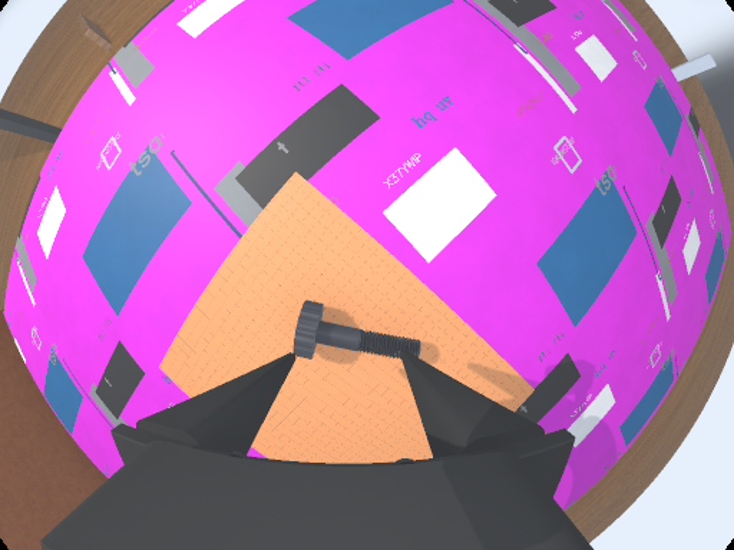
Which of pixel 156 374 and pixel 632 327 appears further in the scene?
pixel 632 327

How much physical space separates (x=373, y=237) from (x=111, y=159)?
1.105 ft

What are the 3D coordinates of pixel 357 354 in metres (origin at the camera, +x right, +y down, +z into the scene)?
(-0.009, 0.074, 0.256)

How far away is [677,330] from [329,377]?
2.023ft

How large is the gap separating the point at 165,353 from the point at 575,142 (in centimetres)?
53.1

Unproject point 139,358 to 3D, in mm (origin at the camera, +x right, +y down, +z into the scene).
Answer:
(-272, 100, 249)

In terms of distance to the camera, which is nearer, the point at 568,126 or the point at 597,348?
the point at 568,126

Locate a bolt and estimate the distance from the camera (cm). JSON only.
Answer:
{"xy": [344, 337], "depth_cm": 21.9}

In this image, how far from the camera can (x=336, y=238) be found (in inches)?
9.58

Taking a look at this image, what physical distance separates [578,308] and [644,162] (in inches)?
10.48

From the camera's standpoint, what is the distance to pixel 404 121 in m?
0.234

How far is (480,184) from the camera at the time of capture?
9.59 inches

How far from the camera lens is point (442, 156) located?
0.240m

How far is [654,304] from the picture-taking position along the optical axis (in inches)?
10.71

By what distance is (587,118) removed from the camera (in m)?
0.238

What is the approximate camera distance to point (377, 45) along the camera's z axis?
223mm

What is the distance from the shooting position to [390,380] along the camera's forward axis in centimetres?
26.0
